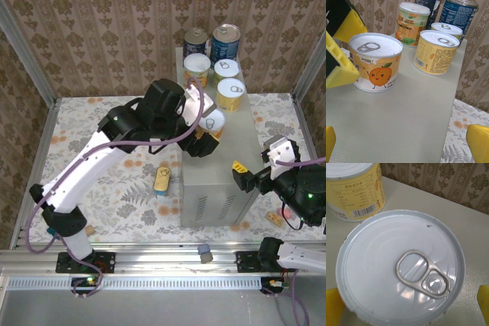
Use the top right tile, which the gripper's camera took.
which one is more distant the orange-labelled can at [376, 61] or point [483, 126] the orange-labelled can at [376, 61]
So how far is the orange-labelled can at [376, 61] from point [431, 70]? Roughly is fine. 125 millimeters
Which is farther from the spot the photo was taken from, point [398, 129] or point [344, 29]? point [344, 29]
